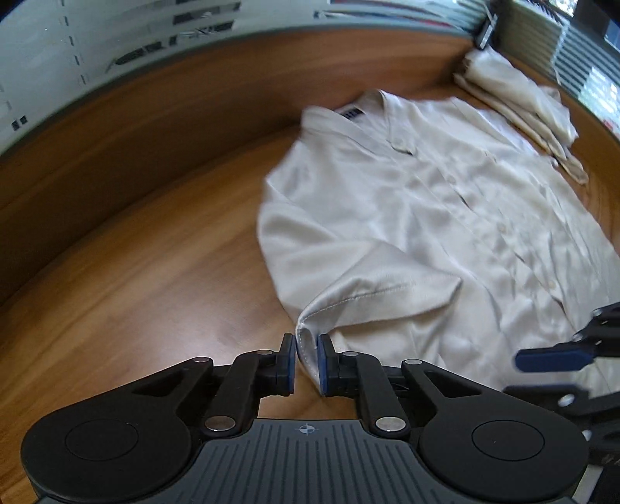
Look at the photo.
What is the depth value of the spot at [281, 112]?
about 33.6 centimeters
Find the depth of the spot at [306, 289].
about 21.6 centimeters
Depth of the spot at [369, 155] from the viewer?
about 31.9 centimeters
Find the distance between the spot at [216, 454] and the camera.
about 4.7 centimeters
Need depth of the spot at [386, 107] from the camera.
about 37.9 centimeters
The spot at [197, 251] and the spot at [232, 193]: which is further from the camera?
the spot at [232, 193]
Measure the straight-line distance from the spot at [386, 107] to the spot at [281, 112].
about 16.0 centimeters
